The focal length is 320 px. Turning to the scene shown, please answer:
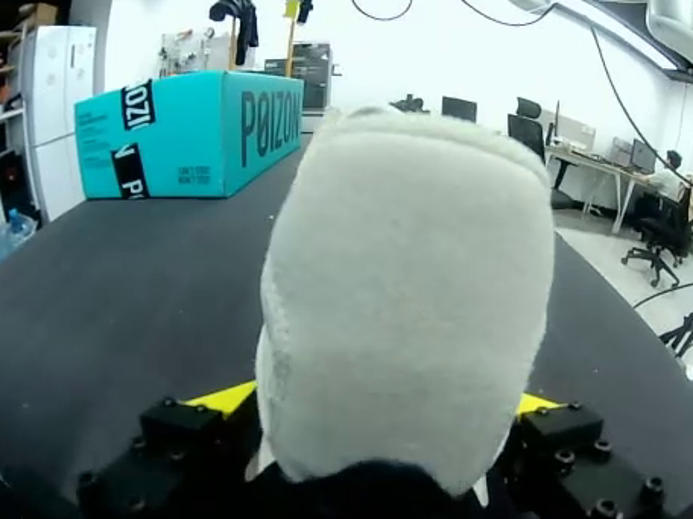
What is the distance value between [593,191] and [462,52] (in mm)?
2309

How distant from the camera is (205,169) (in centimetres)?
35.3

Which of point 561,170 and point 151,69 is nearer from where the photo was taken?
point 561,170

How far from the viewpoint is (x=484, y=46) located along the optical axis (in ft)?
8.023

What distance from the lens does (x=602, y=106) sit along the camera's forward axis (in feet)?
8.250

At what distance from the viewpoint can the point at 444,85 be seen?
268.9 cm

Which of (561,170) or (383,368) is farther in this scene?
(561,170)

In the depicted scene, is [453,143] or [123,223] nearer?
[453,143]

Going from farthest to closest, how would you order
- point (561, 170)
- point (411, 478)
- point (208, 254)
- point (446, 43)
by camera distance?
point (446, 43)
point (561, 170)
point (208, 254)
point (411, 478)

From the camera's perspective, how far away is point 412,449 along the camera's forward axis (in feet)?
0.169

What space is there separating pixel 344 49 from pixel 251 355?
3171 millimetres

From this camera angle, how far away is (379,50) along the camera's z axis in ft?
8.418

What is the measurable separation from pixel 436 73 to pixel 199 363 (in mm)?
3246

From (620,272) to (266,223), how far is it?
2.779 m

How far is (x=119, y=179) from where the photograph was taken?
36.2 cm

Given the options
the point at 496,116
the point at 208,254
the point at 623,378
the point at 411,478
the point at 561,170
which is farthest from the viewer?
the point at 496,116

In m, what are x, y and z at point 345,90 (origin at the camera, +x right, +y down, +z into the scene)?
(-0.030, -1.628, 2.773)

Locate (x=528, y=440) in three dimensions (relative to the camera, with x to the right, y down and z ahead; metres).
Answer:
(0.046, 0.046, 0.063)

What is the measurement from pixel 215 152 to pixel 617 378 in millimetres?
437

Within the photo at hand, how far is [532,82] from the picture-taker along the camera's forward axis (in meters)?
2.553

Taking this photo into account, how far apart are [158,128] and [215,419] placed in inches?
15.19

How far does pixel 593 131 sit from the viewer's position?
2.640 metres

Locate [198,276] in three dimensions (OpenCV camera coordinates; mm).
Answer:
(-110, 12, 220)
